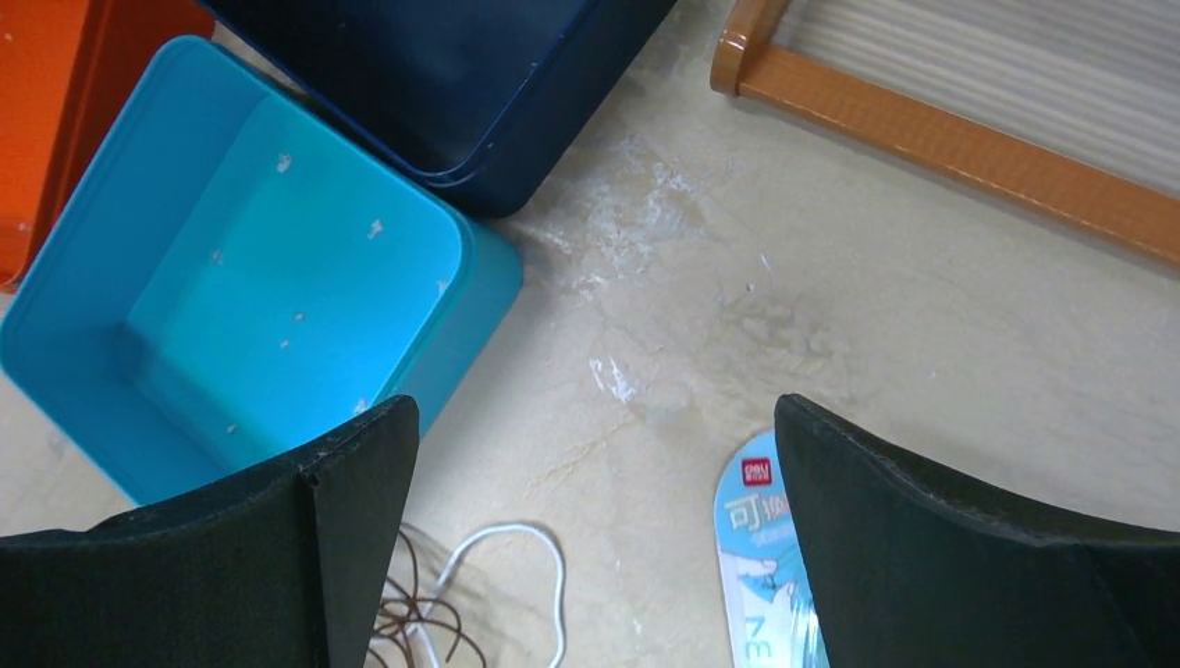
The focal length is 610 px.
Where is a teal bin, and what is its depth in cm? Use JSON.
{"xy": [249, 279], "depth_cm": 31.7}
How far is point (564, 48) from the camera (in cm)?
22.6
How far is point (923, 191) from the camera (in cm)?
24.7
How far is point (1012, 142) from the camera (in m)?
0.219
